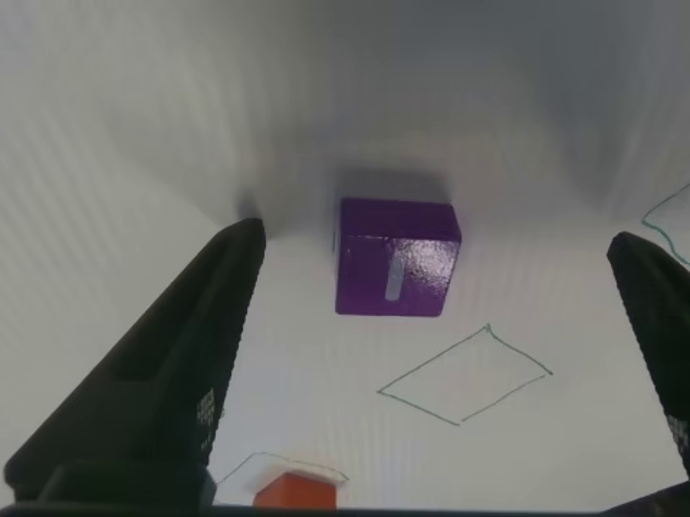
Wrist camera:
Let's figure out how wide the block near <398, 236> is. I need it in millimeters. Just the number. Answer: 29
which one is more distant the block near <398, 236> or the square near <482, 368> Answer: square
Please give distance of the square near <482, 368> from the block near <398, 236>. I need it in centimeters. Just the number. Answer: 8.5
